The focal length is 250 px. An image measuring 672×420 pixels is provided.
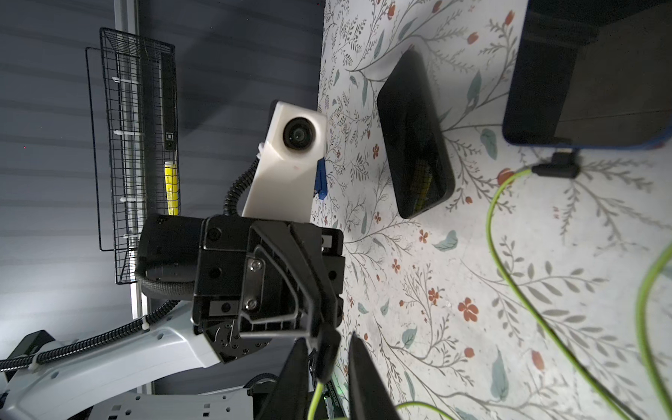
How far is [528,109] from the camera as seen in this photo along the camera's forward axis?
149 millimetres

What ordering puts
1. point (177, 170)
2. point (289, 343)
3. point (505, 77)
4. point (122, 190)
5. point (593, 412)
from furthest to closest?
1. point (289, 343)
2. point (122, 190)
3. point (177, 170)
4. point (505, 77)
5. point (593, 412)

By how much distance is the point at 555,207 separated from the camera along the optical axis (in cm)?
14.2

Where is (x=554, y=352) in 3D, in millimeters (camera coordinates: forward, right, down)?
(140, 119, 72)

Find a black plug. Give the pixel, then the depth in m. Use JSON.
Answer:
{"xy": [326, 356], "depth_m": 0.093}

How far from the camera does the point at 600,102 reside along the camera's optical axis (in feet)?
0.40

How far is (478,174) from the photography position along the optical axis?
186mm

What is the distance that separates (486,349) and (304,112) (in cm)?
19.3

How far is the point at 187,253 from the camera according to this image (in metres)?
0.21

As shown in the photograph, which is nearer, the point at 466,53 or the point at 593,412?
the point at 593,412

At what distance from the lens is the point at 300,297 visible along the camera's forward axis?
0.11 m

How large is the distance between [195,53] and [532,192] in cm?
63.1

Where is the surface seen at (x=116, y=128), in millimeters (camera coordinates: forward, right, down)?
(480, -427, -148)

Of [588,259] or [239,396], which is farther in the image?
[239,396]

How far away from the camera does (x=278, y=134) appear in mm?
155

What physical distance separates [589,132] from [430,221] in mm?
120

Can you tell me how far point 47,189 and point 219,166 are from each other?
31.2cm

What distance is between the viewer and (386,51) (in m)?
0.30
